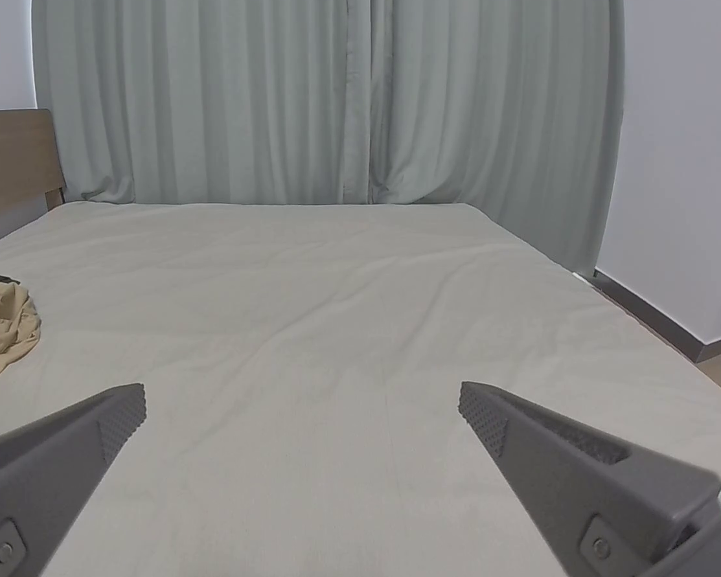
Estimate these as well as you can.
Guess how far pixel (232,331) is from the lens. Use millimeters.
It's about 585 mm away.
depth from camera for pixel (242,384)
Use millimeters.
About 478 mm from the camera.
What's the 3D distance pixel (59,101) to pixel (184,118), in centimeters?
63.1 cm or so.
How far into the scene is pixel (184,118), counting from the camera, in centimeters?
Estimated at 117.0 cm.
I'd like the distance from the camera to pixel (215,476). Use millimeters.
347 mm or so.
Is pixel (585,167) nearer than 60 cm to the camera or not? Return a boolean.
False
